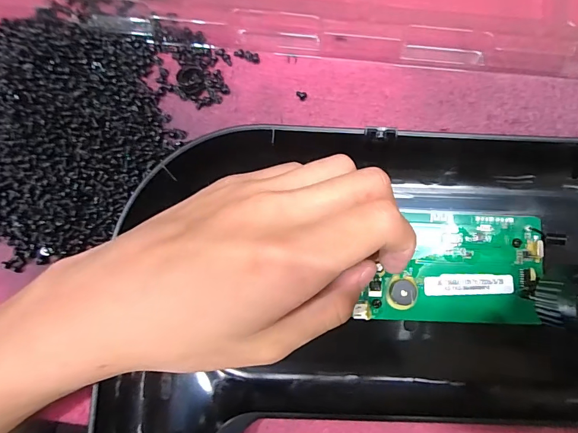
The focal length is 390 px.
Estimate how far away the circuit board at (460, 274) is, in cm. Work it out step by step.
Endpoints: (352, 315), (540, 320)
Actual span ≈ 10.4 cm
Span in pixels = √((540 − 352)² + (320 − 315)²) = 188 px
Distance = focal length × actual span / span in pixels = 390 × 10.4 / 188 = 21.6 cm
